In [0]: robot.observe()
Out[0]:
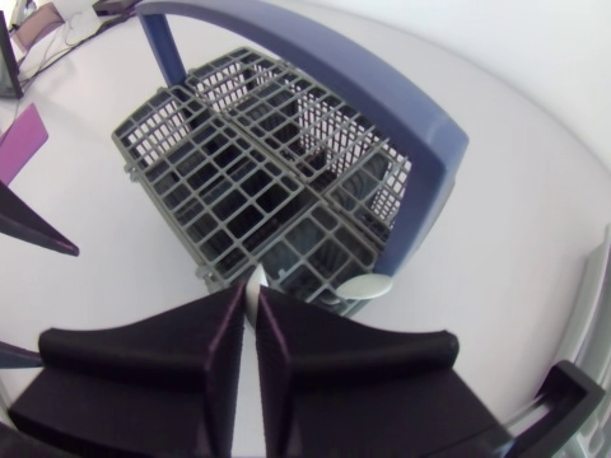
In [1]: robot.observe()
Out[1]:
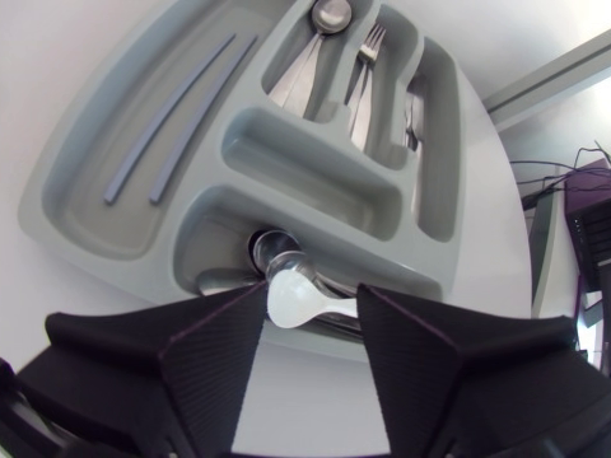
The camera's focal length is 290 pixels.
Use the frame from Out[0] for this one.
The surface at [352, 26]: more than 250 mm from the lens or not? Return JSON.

{"value": true}

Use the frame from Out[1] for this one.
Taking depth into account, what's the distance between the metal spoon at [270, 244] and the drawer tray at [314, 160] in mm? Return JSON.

{"value_mm": 61}

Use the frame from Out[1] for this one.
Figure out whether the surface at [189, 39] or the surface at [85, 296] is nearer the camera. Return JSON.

{"value": "surface at [85, 296]"}

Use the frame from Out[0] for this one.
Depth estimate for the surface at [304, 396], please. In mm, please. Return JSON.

{"value_mm": 42}

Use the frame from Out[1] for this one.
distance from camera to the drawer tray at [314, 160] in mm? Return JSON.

{"value_mm": 182}

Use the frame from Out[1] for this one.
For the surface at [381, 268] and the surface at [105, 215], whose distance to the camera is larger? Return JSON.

{"value": "surface at [381, 268]"}

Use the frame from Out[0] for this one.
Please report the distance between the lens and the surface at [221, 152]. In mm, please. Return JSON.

{"value_mm": 173}

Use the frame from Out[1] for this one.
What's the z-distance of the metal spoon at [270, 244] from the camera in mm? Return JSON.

{"value_mm": 164}

